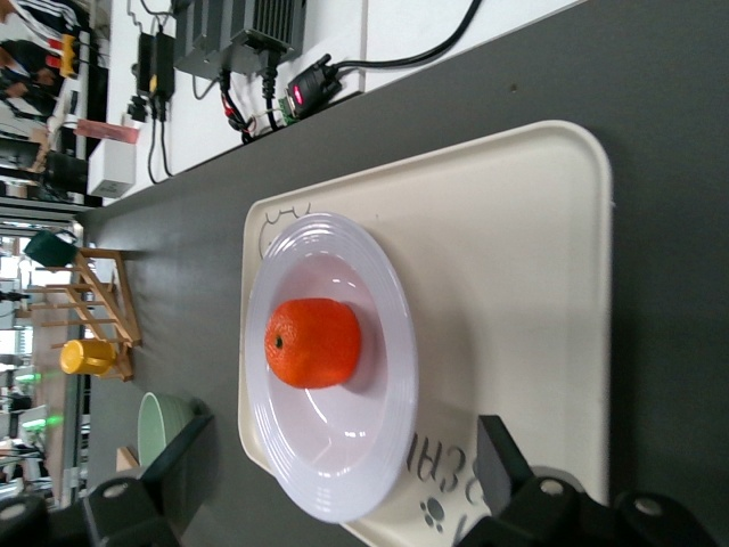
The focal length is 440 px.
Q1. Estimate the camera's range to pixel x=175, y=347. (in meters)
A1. 0.696 m

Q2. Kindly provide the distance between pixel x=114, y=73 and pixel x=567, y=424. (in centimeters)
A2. 142.1 cm

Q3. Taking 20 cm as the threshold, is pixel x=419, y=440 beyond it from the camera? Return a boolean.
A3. true

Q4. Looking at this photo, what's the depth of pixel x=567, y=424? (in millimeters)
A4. 216 mm

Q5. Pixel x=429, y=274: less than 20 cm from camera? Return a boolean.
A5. false

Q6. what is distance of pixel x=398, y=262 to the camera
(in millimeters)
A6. 315 mm

